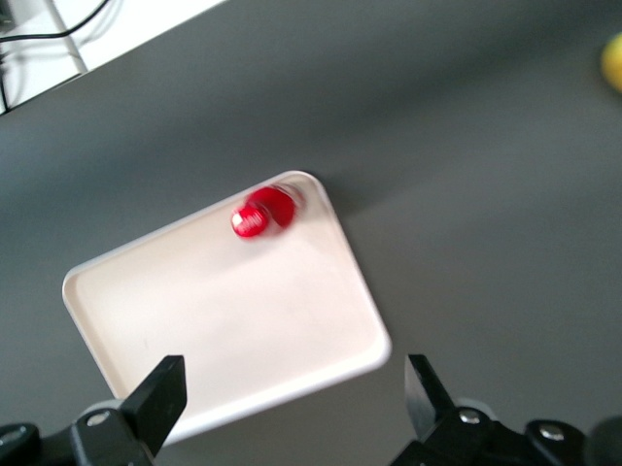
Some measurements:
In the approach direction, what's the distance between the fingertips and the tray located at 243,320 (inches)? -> 13
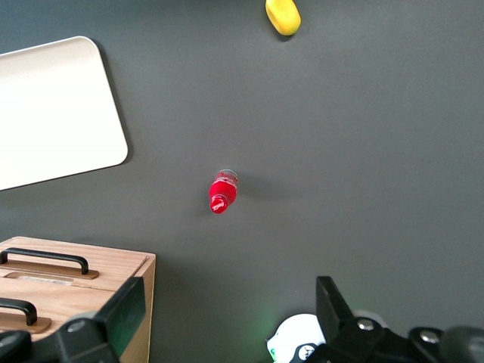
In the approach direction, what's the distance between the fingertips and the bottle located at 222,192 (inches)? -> 14
